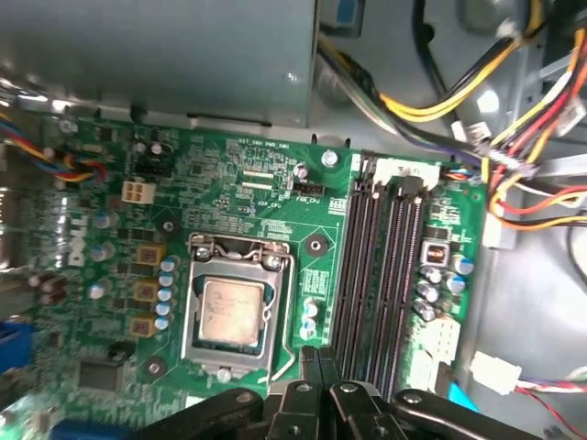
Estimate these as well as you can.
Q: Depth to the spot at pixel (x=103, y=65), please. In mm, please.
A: I'd estimate 128 mm.
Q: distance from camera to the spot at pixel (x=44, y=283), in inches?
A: That's 7.0 in.
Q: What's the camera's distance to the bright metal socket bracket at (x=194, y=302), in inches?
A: Its depth is about 7.2 in.
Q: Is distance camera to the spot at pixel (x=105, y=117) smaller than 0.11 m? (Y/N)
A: N.
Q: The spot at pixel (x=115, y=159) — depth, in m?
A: Maybe 0.185 m.
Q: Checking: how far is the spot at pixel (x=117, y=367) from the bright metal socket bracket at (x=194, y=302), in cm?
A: That's roughly 5.8 cm.
